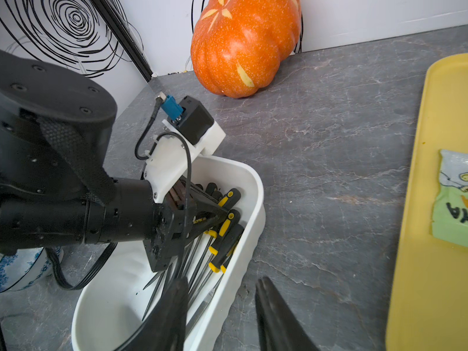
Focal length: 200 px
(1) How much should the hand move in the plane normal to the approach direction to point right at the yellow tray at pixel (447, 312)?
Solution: right: 178 mm and down: 72 mm
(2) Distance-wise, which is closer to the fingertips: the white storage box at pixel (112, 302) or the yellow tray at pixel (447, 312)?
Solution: the yellow tray
